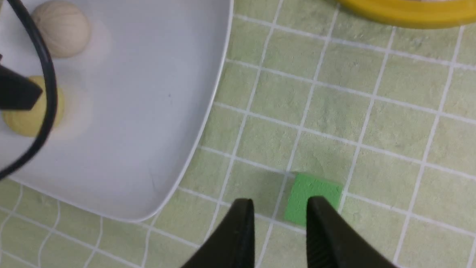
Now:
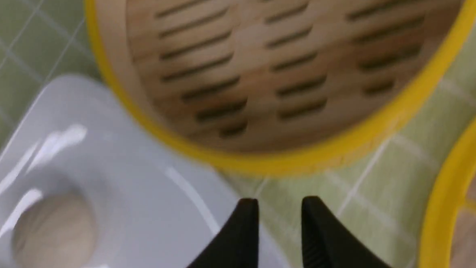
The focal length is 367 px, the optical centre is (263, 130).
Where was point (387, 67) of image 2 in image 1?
out of view
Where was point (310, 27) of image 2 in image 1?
out of view
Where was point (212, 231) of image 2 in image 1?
[172, 8]
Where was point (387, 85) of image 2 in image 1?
out of view
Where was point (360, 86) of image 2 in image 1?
out of view
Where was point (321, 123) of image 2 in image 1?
out of view
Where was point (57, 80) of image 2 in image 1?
out of view
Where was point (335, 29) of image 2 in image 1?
out of view
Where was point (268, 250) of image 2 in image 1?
out of view
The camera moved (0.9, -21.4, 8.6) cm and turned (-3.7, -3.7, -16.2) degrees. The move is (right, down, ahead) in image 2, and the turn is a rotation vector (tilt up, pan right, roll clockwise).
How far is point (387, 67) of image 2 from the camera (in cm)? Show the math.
Same point in image 1: out of view, so can't triangulate
Estimated depth ≈ 20.4 cm
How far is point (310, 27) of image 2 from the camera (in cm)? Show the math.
Same point in image 1: out of view, so can't triangulate
Estimated depth ≈ 22.2 cm
